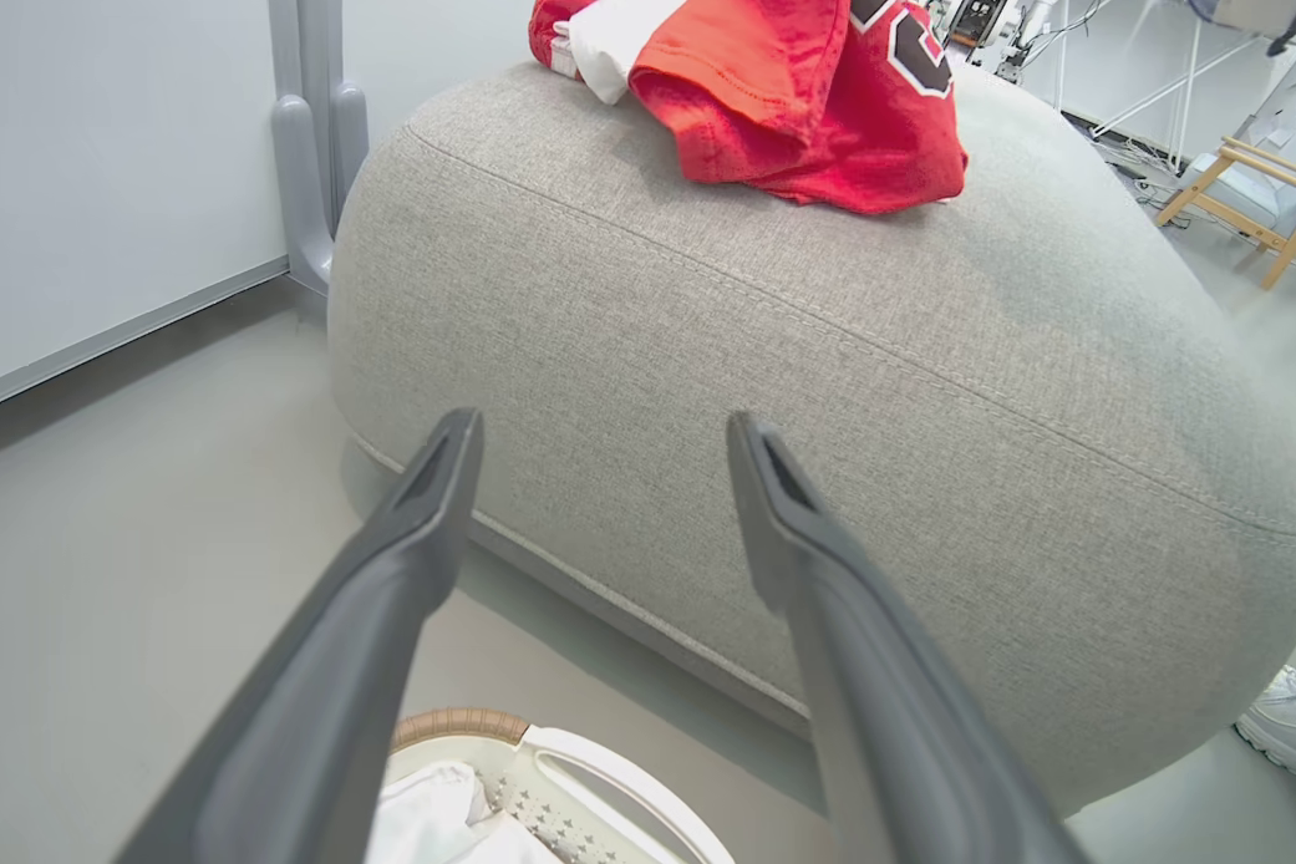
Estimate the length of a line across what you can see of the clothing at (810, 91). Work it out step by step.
Real size ≈ 18.0 cm
Opposite edges: (590, 91), (954, 91)
Size in pixels = 954 - 590 = 364 px
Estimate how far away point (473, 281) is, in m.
0.313
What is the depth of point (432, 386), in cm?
35.3
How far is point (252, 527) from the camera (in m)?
0.481
